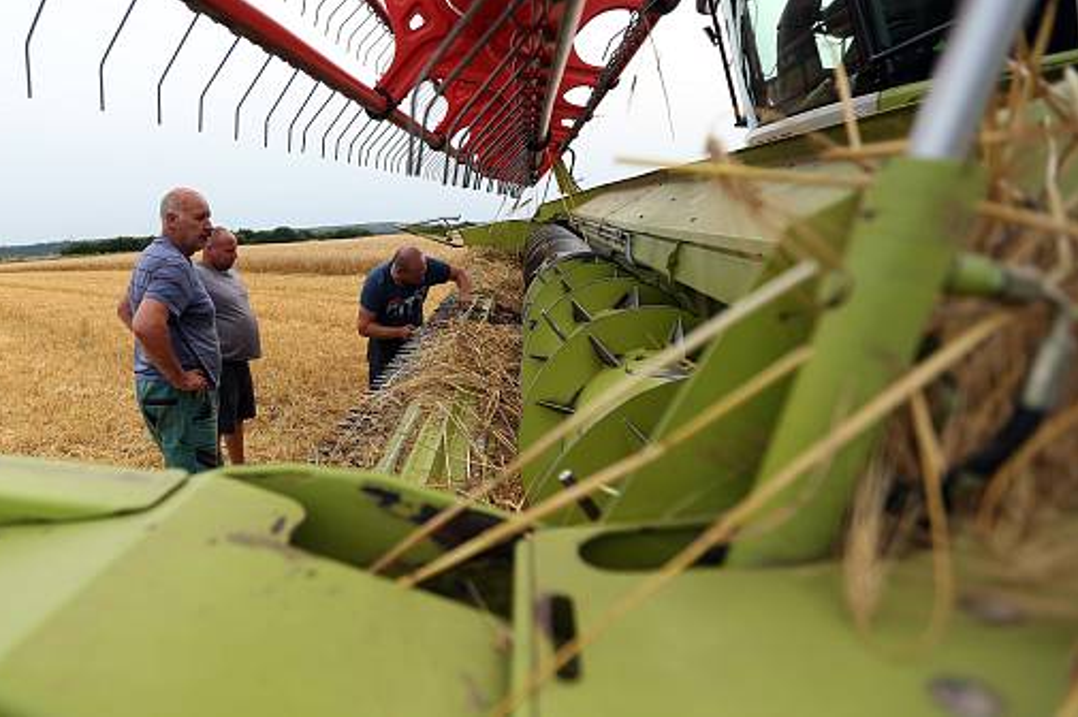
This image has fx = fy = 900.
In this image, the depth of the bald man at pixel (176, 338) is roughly 4.5 meters.
